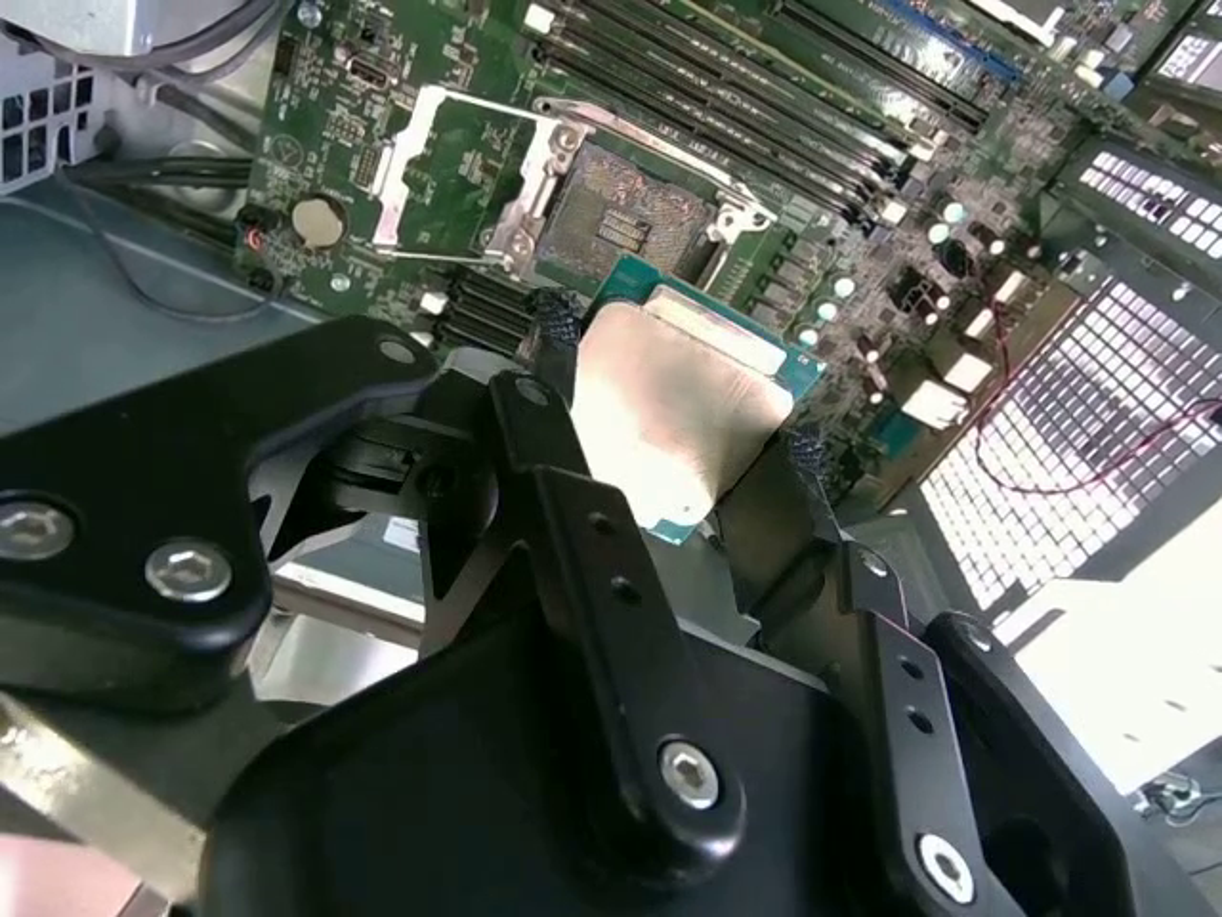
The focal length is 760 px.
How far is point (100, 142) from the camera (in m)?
0.301
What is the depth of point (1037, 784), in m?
0.091
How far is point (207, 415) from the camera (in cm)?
8.1
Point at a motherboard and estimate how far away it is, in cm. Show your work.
Location: (833, 167)
Edges: (245, 246), (1039, 246)
Size in pixels = 1039 - 245 = 794 px
Real size ~ 32.1 cm
Distance from the camera = focal length * real size / size in pixels = 760 * 32.1 / 794 = 30.7 cm
